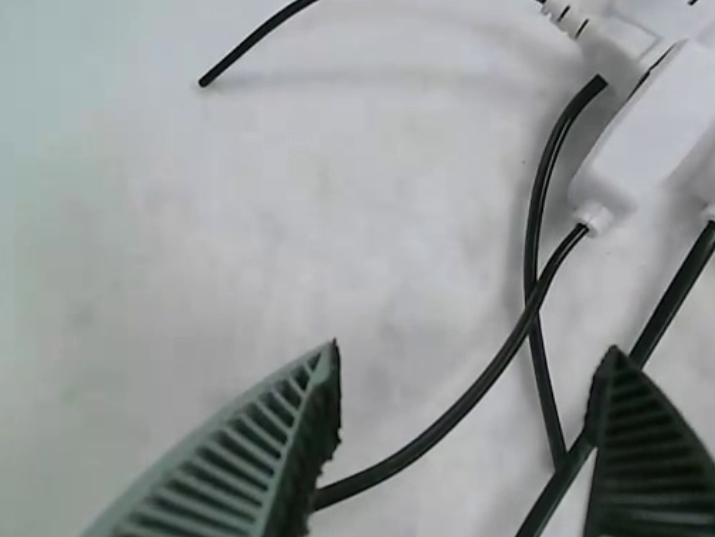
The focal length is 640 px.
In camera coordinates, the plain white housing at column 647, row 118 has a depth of 14.9cm.
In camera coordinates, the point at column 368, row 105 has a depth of 18.5cm.
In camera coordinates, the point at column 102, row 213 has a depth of 19.0cm.
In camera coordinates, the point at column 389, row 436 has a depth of 16.2cm.
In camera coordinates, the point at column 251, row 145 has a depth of 18.8cm.
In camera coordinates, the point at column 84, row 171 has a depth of 19.4cm.
